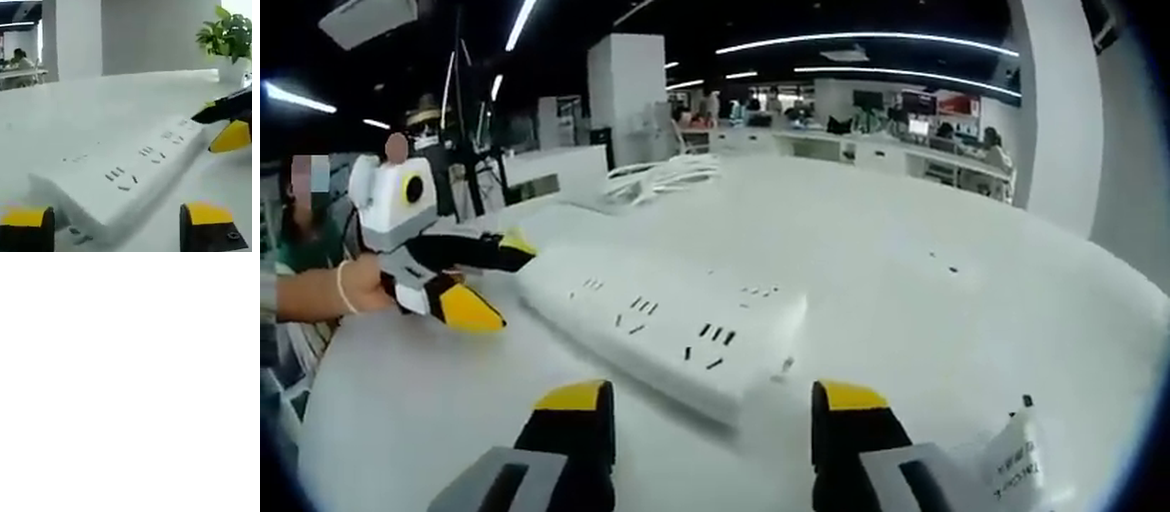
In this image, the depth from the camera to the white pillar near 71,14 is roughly 2.44 metres.
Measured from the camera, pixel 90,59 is 2.79 metres away.
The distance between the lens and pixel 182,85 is 0.70 metres.
